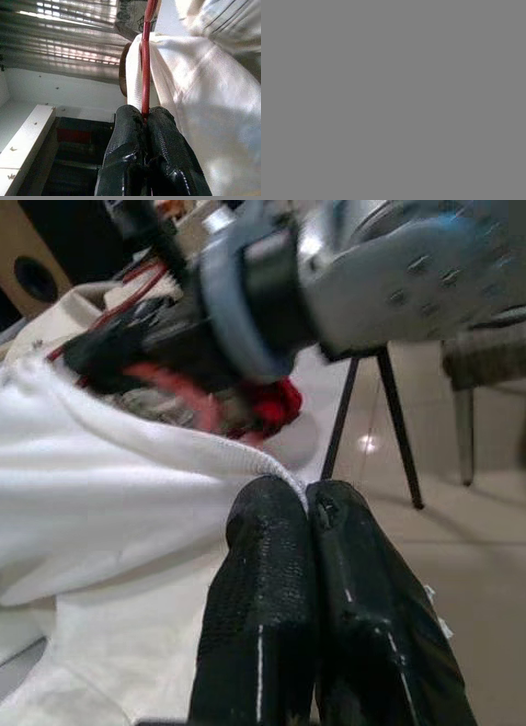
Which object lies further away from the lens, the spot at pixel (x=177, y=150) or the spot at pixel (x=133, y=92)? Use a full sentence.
In this photo, of the spot at pixel (x=177, y=150) and the spot at pixel (x=133, y=92), the more distant one is the spot at pixel (x=133, y=92).
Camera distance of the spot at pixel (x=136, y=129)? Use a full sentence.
From where the picture was taken, the spot at pixel (x=136, y=129) is about 0.067 meters away.
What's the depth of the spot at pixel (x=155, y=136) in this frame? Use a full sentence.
In this image, the depth of the spot at pixel (x=155, y=136) is roughly 0.068 meters.
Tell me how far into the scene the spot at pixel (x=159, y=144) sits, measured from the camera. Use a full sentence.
In camera coordinates, the spot at pixel (x=159, y=144) has a depth of 0.064 meters.
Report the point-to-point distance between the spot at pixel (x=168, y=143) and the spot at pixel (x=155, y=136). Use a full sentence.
Taking depth into account, the spot at pixel (x=168, y=143) and the spot at pixel (x=155, y=136) are 0.007 meters apart.
